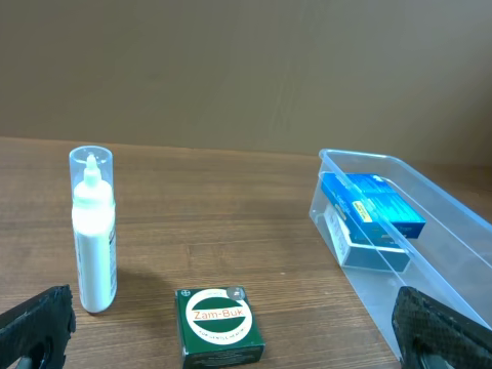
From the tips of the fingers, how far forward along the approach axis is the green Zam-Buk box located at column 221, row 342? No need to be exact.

The fingertips would come level with the green Zam-Buk box after a forward move of 0.11m.

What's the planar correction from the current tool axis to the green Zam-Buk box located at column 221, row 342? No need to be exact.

To line the gripper up with the green Zam-Buk box located at column 221, row 342 in its own frame, it should move 0.01m left and 0.15m down.

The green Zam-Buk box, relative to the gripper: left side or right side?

From the hand's current position, the green Zam-Buk box is to the left.

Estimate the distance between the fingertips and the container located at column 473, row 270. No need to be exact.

The distance from the fingertips to the container located at column 473, row 270 is 0.37m.

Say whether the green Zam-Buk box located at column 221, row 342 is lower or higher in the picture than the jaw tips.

In the picture, the green Zam-Buk box located at column 221, row 342 appears lower than the jaw tips.

